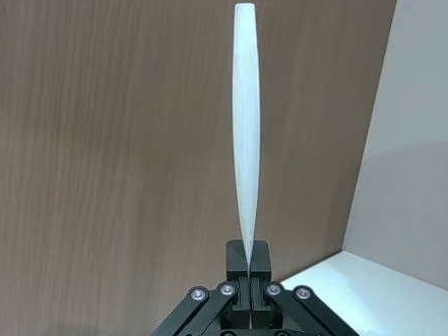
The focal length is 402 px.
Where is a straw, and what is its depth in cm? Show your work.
Position in the image: (245, 124)
Edge pixels: (246, 3), (246, 261)
Span in pixels = 261 - 3 = 258 px
Actual span ≈ 11.0 cm
Depth = focal length * actual span / span in pixels = 402 * 11.0 / 258 = 17.1 cm
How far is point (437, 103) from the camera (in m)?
0.728
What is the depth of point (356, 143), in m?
0.793
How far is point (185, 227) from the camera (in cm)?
46.4
